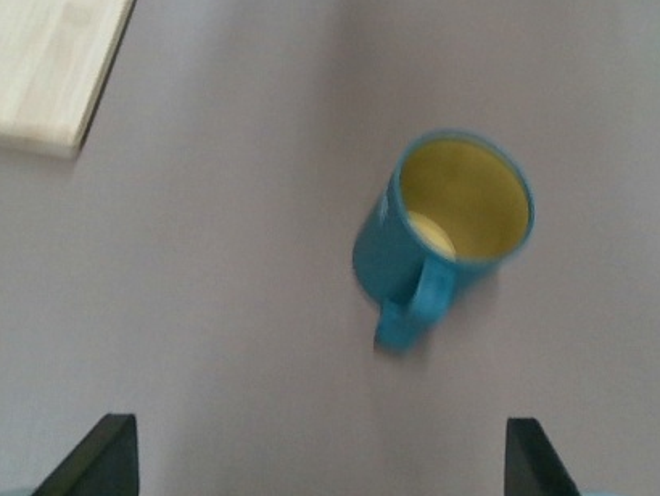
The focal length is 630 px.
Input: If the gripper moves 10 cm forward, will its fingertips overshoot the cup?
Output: no
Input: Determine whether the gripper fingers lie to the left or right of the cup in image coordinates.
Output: left
